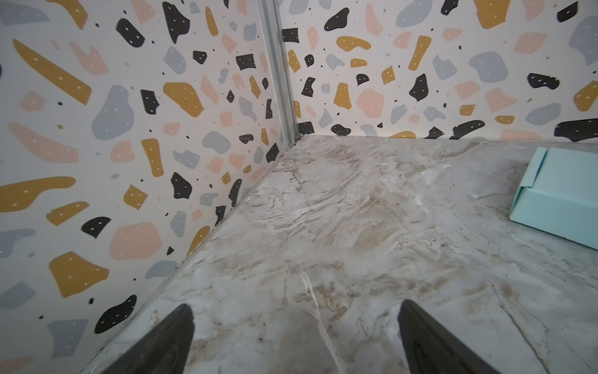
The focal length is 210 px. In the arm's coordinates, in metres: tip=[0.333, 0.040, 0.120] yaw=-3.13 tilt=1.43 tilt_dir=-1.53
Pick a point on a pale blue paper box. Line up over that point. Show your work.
Pale blue paper box: at (543, 200)
Spot straight below the gripper: below the image
Gap right in the image ≈ 0.243 m
Gap up in the image ≈ 0.121 m
Image right, in the arm's axes = (cos(yaw), sin(yaw)) = (cos(-3.13), sin(-3.13)) = (-1.000, -0.012)
Image up, in the arm's axes = (-sin(yaw), cos(yaw)) = (0.012, -1.000)
Move = gap right × image right + gap up × image up = 0.243 × (-1.000, -0.012) + 0.121 × (0.012, -1.000) = (-0.242, -0.124) m
Target = tip + move = (0.333, 0.040) + (-0.242, -0.124) = (0.091, -0.084) m
Distance to move = √((-0.242)² + (-0.124)²) = 0.272 m
Lined up already (within 0.02 m)? 0.272 ≥ 0.02, so no
